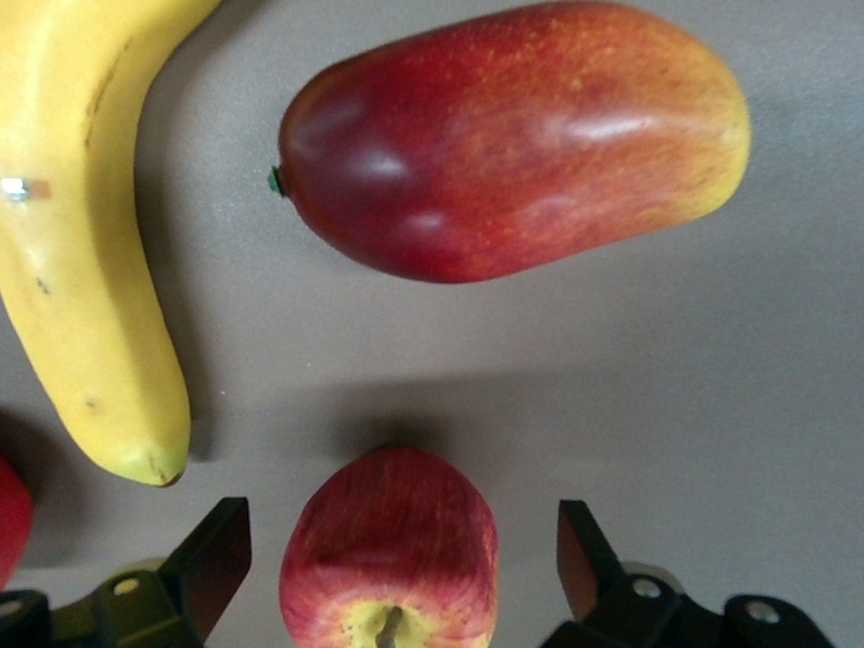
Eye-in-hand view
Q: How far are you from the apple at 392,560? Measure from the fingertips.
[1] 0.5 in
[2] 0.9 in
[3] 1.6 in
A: [2]
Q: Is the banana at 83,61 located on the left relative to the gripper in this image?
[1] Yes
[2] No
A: [1]
